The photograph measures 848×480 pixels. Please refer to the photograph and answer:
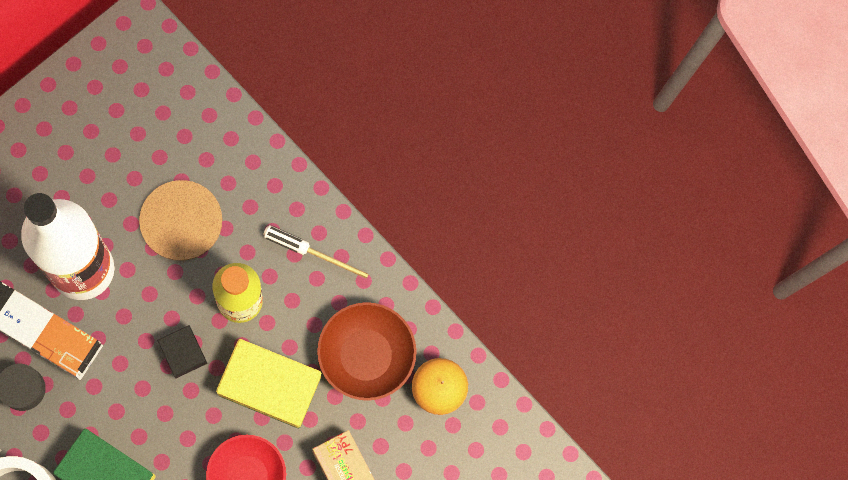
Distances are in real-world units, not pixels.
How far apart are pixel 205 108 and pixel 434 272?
76.7 centimetres

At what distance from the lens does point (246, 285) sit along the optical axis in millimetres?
1707

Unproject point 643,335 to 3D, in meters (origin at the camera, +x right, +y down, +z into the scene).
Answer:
(0.366, 0.159, 2.562)

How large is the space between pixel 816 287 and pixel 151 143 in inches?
49.42

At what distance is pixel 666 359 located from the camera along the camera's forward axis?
8.387 ft

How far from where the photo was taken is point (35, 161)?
6.069ft

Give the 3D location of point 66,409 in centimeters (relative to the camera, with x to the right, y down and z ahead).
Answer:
(-41.6, 19.7, 178.8)

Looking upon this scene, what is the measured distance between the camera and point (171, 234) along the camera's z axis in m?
1.838

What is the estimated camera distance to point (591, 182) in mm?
2615

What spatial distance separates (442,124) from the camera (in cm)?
261.8

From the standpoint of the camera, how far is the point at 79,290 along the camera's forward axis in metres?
1.762

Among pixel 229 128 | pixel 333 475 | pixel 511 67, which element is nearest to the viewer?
pixel 333 475

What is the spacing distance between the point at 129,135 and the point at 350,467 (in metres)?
0.486

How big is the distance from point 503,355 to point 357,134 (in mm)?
448

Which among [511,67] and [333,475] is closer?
[333,475]

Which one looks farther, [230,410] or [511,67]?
[511,67]

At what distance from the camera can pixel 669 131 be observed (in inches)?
104.15

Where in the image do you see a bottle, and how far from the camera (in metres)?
[66,247], 1.614 metres

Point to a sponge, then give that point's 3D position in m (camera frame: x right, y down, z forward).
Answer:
(269, 383), at (-0.179, 0.166, 1.776)
